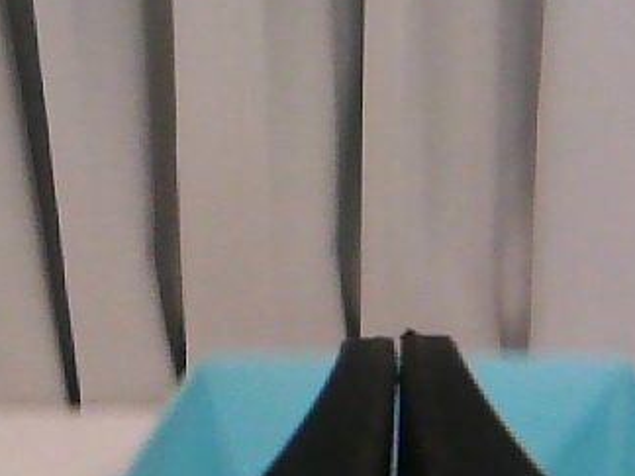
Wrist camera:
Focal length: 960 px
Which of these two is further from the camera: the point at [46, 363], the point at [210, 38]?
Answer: the point at [46, 363]
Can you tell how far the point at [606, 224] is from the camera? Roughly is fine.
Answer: 25 inches
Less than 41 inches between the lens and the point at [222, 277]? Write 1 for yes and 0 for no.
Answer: 1
